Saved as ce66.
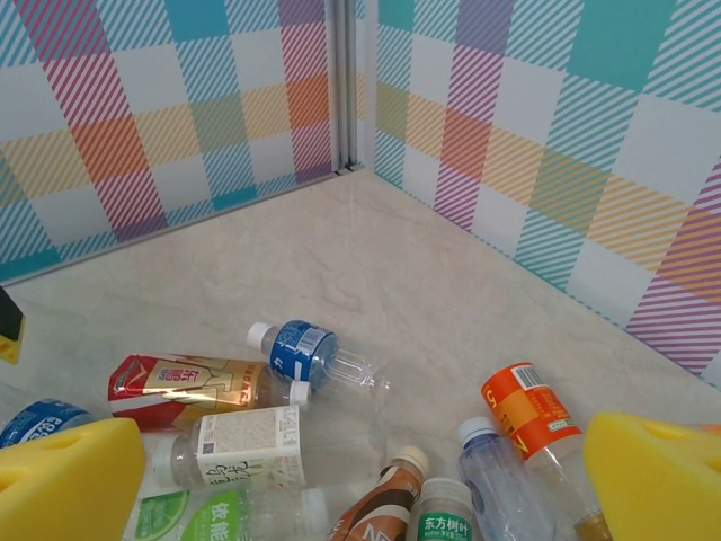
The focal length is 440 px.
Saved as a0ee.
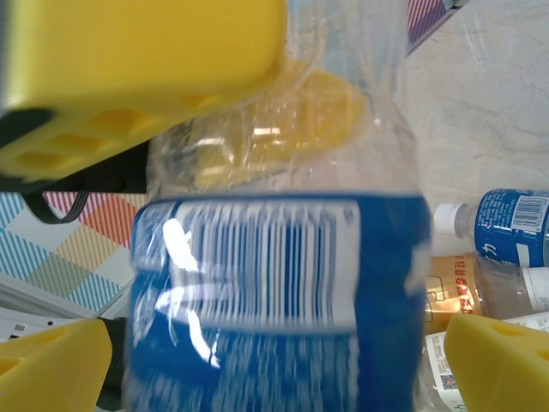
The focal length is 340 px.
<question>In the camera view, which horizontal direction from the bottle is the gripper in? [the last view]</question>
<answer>Left.</answer>
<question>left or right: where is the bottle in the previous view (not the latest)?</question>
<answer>Right.</answer>
